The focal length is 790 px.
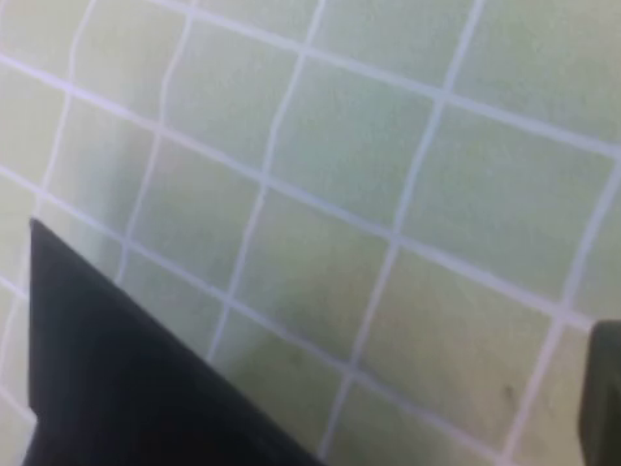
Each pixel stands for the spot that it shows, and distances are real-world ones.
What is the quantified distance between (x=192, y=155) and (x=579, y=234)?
0.129 m

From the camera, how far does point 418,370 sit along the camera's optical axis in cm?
21.4

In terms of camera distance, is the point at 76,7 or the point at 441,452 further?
the point at 76,7

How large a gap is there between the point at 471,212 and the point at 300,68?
7.1 cm

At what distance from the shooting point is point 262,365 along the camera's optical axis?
24.4 cm

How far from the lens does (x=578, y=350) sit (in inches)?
7.46

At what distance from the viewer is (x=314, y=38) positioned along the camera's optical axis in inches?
9.27

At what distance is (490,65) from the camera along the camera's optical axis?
204 mm

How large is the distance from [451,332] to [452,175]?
4.2 cm

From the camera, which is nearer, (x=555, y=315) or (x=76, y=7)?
(x=555, y=315)

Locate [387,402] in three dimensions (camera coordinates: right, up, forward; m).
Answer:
(0.021, -0.047, 0.219)

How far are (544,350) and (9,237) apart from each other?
8.36 inches

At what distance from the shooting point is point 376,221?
0.730 ft

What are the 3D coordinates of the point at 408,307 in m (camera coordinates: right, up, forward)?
(0.027, -0.021, 0.216)

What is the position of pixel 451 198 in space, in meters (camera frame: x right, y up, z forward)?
(0.038, 0.009, 0.209)

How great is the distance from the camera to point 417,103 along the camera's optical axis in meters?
0.216

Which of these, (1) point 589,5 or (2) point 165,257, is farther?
(2) point 165,257

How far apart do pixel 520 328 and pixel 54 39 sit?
20.5 centimetres

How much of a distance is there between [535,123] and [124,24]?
15.4 centimetres

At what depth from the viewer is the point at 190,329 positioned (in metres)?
0.260

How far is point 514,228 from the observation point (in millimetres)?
199
